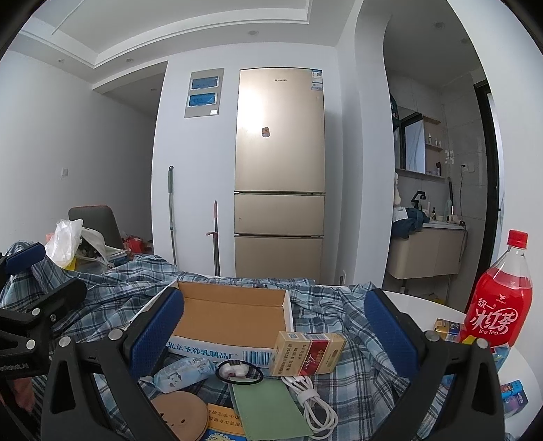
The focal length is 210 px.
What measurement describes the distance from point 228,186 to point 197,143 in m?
0.482

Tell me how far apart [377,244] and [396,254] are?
21.0 centimetres

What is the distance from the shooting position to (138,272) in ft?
1.526

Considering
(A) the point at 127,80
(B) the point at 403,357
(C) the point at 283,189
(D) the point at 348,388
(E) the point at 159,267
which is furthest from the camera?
(A) the point at 127,80

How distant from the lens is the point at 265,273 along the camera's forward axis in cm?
126.4

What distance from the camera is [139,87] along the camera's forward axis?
81.73 inches

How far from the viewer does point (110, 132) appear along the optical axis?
225.3 centimetres

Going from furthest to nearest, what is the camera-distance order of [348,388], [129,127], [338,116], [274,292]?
1. [129,127]
2. [338,116]
3. [274,292]
4. [348,388]

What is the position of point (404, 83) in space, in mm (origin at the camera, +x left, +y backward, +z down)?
(-1308, -1476, -1371)

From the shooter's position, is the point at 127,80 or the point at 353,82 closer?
the point at 353,82

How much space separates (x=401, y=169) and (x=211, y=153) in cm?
163.4

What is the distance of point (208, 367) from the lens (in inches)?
7.69

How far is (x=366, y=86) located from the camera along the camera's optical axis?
1.147 meters

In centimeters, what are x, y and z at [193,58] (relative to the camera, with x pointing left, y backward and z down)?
(77.3, -156.8, -161.3)

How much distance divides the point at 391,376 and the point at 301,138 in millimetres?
1181

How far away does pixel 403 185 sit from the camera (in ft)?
5.294

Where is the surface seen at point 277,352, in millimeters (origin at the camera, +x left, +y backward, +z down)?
(-6, -210, 151)

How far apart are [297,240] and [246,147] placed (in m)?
0.612

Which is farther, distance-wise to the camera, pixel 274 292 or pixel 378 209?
pixel 378 209

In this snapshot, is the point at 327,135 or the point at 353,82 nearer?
the point at 353,82

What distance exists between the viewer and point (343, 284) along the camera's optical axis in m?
1.513

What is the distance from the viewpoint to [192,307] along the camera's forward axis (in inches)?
15.00

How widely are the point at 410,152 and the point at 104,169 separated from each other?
371.4 cm
